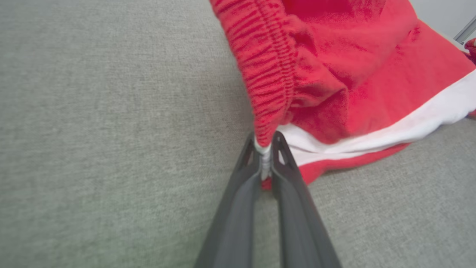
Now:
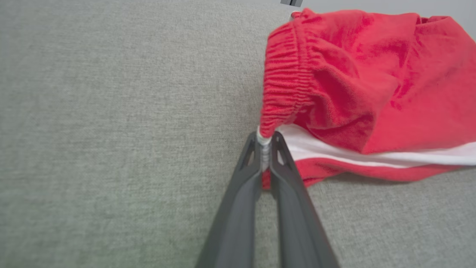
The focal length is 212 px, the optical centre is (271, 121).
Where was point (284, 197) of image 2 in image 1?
on the gripper
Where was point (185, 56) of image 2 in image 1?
[63, 65]
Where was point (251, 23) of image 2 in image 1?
[167, 13]
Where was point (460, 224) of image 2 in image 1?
[406, 239]
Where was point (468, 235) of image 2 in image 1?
[416, 250]
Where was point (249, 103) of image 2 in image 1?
[141, 120]
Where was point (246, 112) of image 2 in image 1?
[134, 134]
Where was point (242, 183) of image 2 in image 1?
on the gripper
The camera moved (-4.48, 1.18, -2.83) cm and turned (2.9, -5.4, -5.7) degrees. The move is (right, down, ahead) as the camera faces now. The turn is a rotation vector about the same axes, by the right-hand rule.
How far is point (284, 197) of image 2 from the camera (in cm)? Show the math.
In image 1: it moves with the camera, so can't triangulate
Estimated depth ≈ 6.9 cm
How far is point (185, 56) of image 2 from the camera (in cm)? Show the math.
In image 1: (63, 65)
Lens distortion: too large to triangulate
Estimated depth ≈ 16.7 cm
